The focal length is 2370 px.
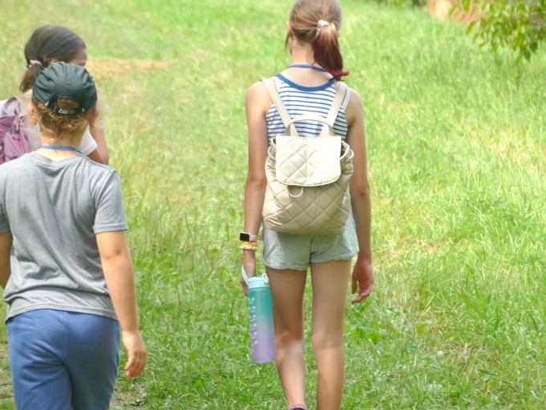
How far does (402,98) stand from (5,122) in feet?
52.1

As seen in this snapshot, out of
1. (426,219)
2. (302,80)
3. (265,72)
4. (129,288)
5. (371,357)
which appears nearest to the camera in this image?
(129,288)

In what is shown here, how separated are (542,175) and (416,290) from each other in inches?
184

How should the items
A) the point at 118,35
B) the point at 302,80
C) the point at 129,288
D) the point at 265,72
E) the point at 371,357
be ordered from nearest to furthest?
the point at 129,288, the point at 302,80, the point at 371,357, the point at 265,72, the point at 118,35

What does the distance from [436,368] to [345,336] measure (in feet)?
4.09

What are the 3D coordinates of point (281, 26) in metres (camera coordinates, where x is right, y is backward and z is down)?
(0.15, -39.89, -3.00)

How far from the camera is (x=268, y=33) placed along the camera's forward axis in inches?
1479

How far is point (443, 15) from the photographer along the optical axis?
4808 cm

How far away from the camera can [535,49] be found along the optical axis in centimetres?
2628

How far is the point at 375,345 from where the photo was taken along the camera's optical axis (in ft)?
41.6

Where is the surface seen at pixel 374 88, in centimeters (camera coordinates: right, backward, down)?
(115, -2679, -131)

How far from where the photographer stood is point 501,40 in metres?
26.3

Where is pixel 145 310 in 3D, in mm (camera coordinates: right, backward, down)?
(-745, -13886, 615)

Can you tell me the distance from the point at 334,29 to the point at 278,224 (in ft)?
2.63

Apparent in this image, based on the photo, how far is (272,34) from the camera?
37265mm

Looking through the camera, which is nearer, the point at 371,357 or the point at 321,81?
the point at 321,81

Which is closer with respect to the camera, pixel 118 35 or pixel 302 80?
pixel 302 80

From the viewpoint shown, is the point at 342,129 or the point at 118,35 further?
the point at 118,35

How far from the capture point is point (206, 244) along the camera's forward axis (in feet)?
53.6

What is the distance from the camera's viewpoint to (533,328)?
12.3m

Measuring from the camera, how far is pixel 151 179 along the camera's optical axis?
63.8 ft

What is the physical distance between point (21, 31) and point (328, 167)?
26.1m

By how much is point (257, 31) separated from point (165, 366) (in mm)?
25531
